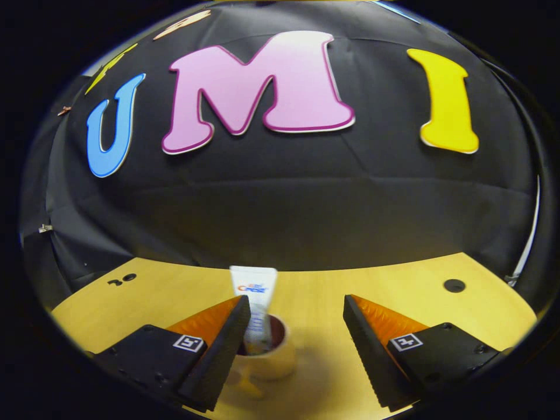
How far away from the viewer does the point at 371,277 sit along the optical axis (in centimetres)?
34.0

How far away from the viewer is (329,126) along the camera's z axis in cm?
27.8

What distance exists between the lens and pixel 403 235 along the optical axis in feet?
1.095

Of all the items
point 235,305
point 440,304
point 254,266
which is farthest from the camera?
point 254,266

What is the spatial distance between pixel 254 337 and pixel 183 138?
14.69 inches

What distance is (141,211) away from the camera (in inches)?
16.21

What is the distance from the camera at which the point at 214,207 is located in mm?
371

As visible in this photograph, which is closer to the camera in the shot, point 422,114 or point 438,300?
point 438,300

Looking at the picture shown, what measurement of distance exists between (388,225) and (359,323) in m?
0.300

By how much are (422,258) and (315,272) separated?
0.271 meters

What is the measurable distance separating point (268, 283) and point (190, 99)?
1.232ft

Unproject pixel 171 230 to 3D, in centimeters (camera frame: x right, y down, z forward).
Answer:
(-28.2, 5.6, 42.6)

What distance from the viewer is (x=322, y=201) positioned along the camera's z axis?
13.15 inches

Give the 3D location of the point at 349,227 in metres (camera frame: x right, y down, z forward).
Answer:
(0.135, 0.038, 0.348)

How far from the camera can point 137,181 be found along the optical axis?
0.361 m

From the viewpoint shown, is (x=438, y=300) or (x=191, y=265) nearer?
(x=438, y=300)

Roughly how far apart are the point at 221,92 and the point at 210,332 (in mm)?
377

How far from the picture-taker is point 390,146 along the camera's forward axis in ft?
0.904

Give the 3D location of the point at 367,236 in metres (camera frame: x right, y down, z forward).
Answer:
(0.177, 0.061, 0.350)

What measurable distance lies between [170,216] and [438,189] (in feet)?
1.992

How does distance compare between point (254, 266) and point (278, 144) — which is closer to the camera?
point (278, 144)

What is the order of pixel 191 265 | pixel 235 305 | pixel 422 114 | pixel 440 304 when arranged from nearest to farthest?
pixel 235 305 → pixel 440 304 → pixel 422 114 → pixel 191 265

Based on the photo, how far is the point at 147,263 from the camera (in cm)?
50.7
